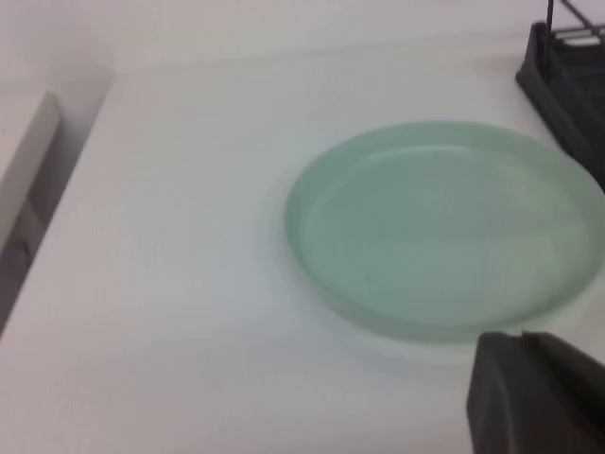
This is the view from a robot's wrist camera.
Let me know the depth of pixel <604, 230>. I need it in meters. roughly 0.341 m
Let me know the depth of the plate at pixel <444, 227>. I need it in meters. roughly 0.358 m
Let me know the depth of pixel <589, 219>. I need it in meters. roughly 0.351 m
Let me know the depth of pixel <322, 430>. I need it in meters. roughly 0.264 m
